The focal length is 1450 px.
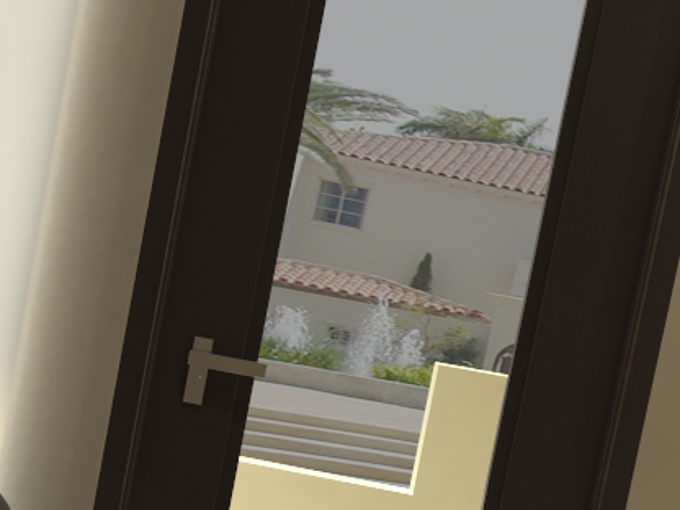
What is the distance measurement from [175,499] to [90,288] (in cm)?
45

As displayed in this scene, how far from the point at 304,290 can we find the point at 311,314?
2.0 inches

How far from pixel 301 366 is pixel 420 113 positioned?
54 centimetres

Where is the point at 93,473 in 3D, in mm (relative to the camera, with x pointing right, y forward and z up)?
(-474, 2750, -420)

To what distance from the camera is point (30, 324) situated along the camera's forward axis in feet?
9.00

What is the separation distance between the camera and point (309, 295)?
2842 millimetres

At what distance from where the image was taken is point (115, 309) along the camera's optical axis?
9.03 feet

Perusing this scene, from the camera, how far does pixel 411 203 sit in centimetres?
285

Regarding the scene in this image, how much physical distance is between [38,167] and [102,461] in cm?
58

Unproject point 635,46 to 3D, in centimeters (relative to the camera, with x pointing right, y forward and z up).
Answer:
(55, 283, 39)

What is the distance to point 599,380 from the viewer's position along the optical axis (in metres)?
2.84

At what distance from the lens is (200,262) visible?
280cm

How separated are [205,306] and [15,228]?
0.39 meters

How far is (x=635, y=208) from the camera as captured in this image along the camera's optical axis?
2837mm

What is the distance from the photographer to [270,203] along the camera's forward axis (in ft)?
9.21

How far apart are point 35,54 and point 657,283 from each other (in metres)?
1.26

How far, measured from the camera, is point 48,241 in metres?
2.74

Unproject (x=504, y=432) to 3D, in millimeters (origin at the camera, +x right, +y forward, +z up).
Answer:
(319, 2844, -347)
